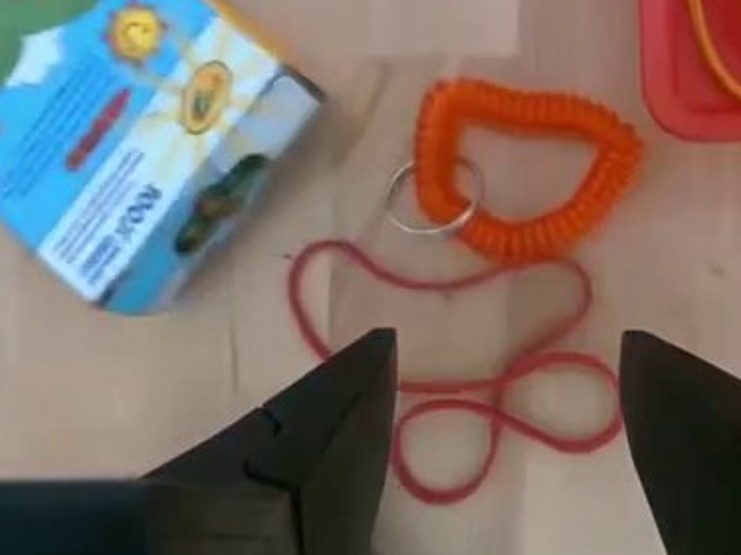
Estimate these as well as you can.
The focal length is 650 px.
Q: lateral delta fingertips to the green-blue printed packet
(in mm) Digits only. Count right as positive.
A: -99
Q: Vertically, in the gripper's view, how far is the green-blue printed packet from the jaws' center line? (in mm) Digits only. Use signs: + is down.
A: -34
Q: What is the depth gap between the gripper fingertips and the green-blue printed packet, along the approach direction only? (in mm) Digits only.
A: 55
